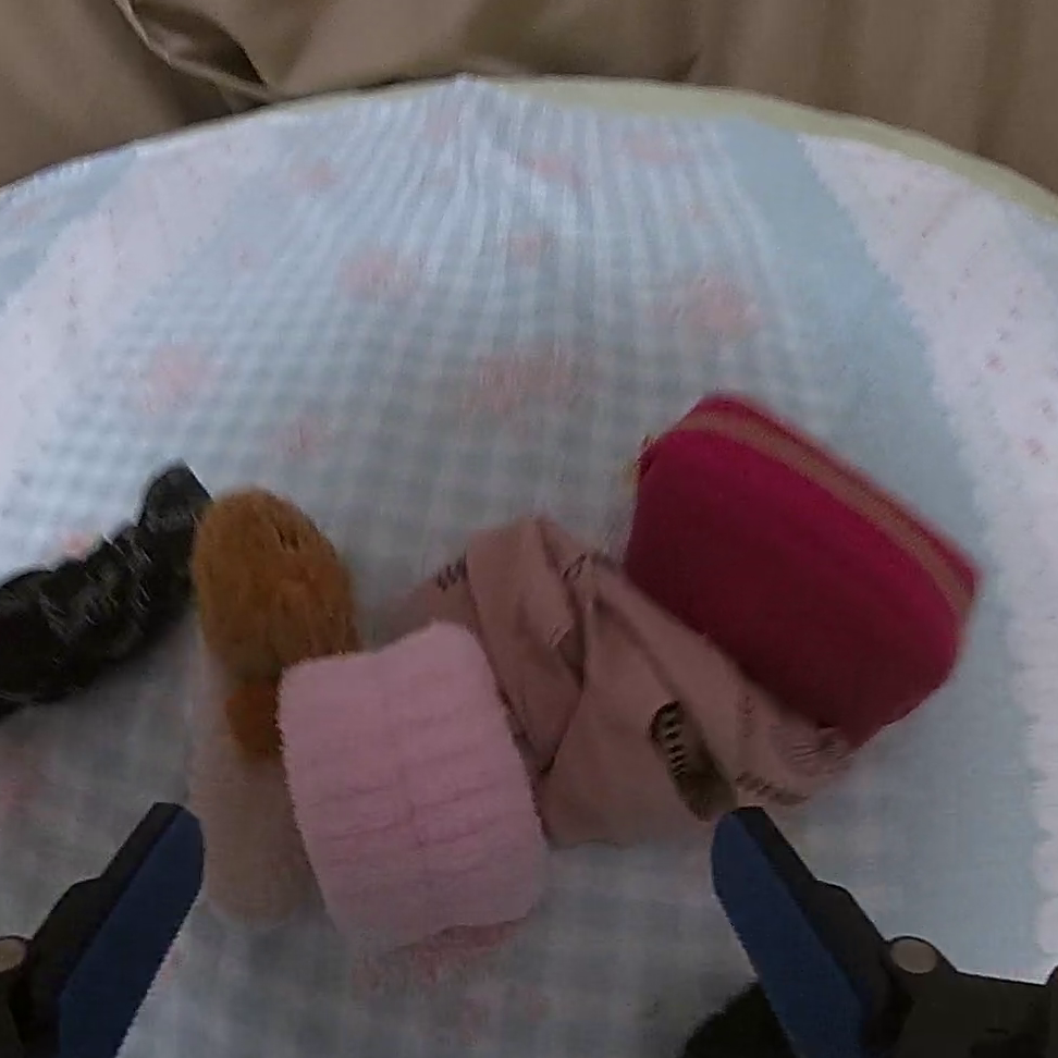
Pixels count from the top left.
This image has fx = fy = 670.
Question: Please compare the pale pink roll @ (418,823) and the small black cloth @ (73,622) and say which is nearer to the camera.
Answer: The pale pink roll.

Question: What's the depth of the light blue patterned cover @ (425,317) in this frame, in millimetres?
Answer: 264 millimetres.

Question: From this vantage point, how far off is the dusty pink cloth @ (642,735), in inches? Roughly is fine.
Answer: 6 inches.

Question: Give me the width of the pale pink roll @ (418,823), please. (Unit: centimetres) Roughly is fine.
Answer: 4 centimetres.

